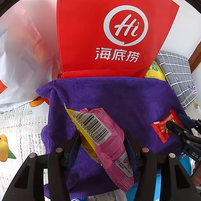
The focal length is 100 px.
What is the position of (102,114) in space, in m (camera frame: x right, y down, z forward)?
(0.002, 0.014, 0.096)

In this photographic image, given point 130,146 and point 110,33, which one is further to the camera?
point 110,33

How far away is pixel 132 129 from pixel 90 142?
0.414 feet

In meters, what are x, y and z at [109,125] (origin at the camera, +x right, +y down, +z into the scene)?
(0.009, 0.024, 0.089)

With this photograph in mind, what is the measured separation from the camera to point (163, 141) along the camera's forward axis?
0.165m

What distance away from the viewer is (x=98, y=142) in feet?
0.260

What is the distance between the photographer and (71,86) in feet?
0.619

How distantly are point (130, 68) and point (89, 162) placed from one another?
0.702 feet

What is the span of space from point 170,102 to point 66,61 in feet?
0.950

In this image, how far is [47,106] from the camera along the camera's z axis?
181 millimetres

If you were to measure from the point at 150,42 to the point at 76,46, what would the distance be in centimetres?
14.9

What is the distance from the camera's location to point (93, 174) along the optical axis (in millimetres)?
118

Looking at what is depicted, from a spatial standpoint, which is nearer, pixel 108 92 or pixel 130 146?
pixel 130 146

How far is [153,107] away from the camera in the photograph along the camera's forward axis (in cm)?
22.2

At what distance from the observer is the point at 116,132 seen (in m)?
0.087

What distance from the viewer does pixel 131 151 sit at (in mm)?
71

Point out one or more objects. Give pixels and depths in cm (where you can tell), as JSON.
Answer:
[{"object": "red packet", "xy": [164, 125]}, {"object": "fruit-print tablecloth", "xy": [11, 131]}, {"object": "white Miniso bag", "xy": [3, 69]}, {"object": "purple towel", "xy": [119, 96], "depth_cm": 22.1}, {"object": "red Haidilao bag", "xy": [111, 38], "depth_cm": 14.0}]

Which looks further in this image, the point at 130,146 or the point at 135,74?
the point at 135,74
